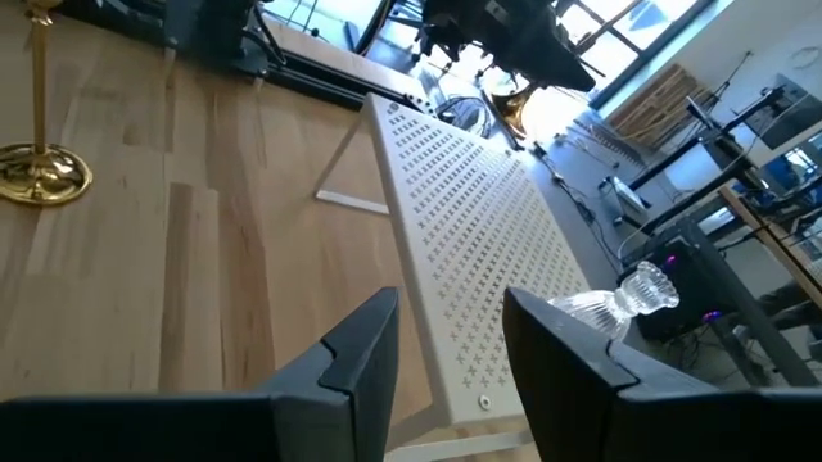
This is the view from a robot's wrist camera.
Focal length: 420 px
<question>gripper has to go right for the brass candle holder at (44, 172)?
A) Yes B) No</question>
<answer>B</answer>
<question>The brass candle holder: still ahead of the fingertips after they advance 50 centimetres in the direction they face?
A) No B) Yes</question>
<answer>A</answer>
